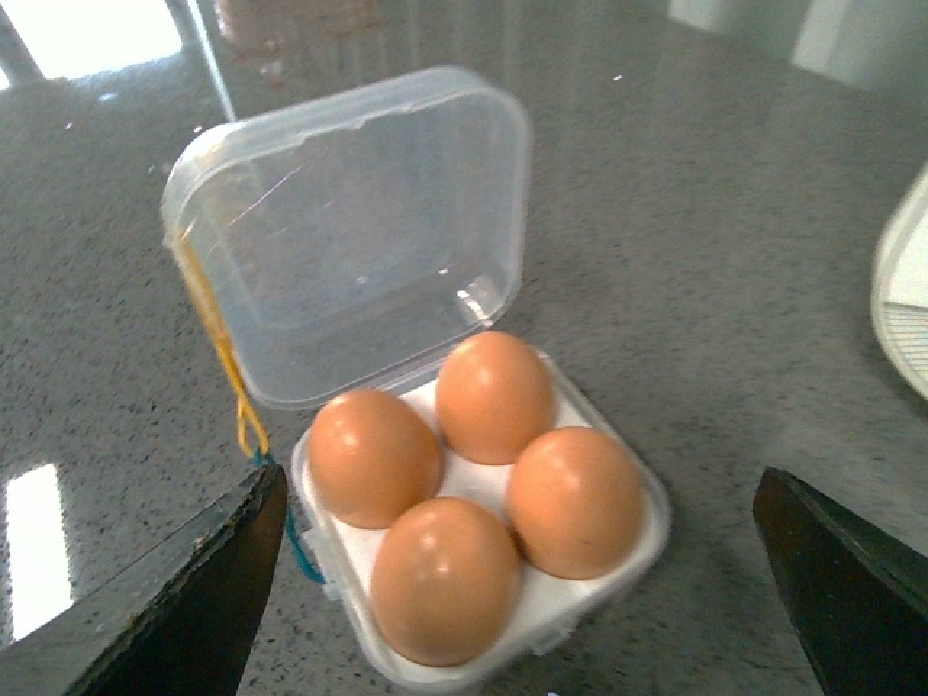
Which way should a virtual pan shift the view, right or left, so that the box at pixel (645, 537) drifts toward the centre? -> right
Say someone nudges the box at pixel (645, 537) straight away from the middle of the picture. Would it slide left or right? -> right
